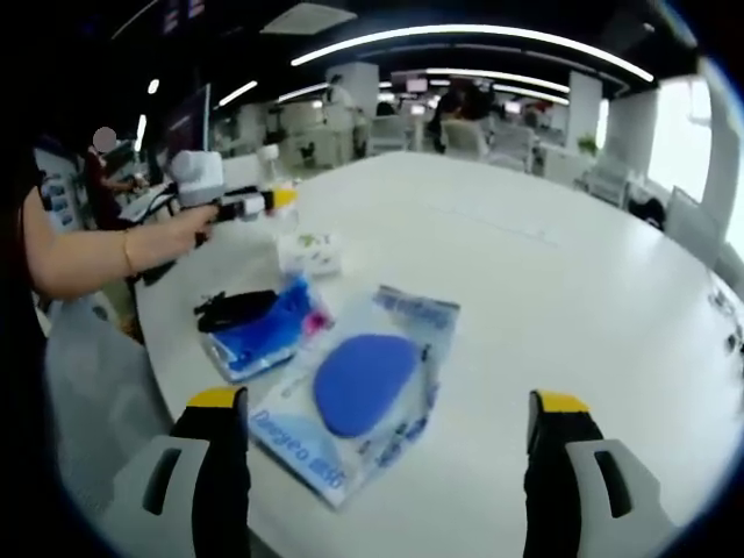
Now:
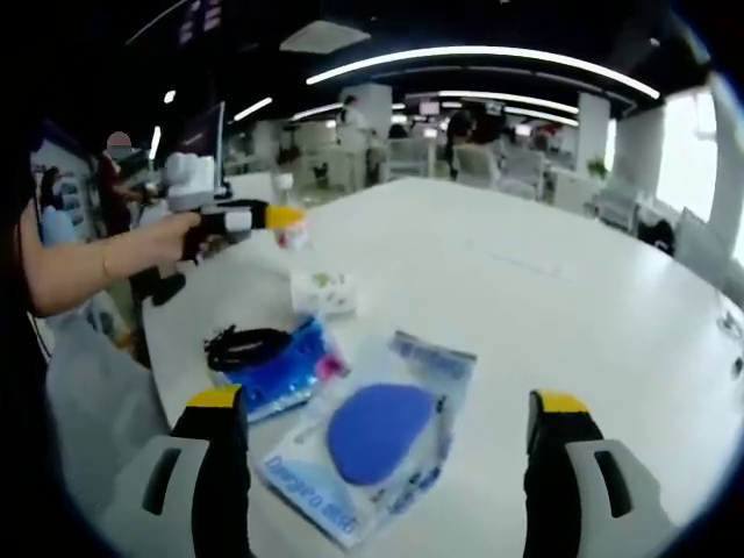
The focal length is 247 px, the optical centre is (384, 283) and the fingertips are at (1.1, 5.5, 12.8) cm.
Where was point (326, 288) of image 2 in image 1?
[311, 247]
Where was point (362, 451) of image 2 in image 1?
[347, 403]
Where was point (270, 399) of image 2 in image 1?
[258, 356]
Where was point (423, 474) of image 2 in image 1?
[410, 425]
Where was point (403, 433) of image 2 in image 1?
[389, 383]
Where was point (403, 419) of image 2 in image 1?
[388, 369]
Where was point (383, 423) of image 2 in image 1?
[367, 373]
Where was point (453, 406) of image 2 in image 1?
[438, 355]
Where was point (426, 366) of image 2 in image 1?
[410, 317]
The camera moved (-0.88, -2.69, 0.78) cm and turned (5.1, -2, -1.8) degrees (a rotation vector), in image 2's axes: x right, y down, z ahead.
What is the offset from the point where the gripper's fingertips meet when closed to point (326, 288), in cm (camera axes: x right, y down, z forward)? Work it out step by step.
Match in image 1: (311, 247)
Lens distortion: too large to triangulate
Estimated depth: about 29.9 cm
Right of the camera: about -7.2 cm
Down from the camera: about 0.6 cm
Offset = (right, down, depth) - fingertips = (-7.2, 0.6, 29.9) - (1.1, 5.5, 12.8) = (-8.3, -4.9, 17.1) cm
Between the fingers? no
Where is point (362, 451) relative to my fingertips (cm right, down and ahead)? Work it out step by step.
Match in image 1: (347, 403)
Lens distortion: too large to triangulate
Estimated depth: about 17.1 cm
Right of the camera: about -1.9 cm
Down from the camera: about 14.1 cm
Offset = (right, down, depth) - fingertips = (-1.9, 14.1, 17.1) - (1.1, 5.5, 12.8) = (-3.0, 8.6, 4.3) cm
Between the fingers? no
